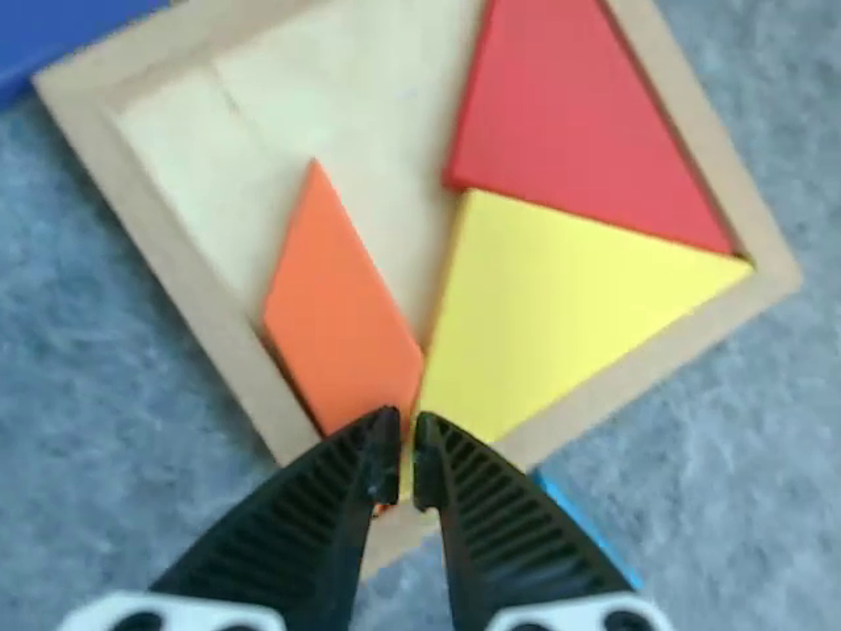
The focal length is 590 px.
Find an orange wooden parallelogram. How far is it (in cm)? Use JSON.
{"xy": [338, 322], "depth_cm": 11.6}
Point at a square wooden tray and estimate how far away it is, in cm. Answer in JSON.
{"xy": [262, 104], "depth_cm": 11.8}
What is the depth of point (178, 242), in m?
0.112
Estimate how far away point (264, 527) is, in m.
0.088
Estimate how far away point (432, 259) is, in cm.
12.5
